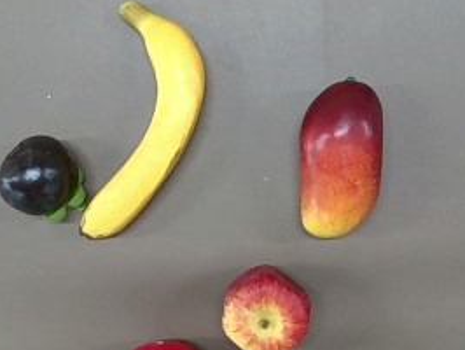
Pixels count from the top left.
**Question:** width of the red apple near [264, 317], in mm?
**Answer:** 66 millimetres wide.

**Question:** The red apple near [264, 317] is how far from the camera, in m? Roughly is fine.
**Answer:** About 0.51 metres.

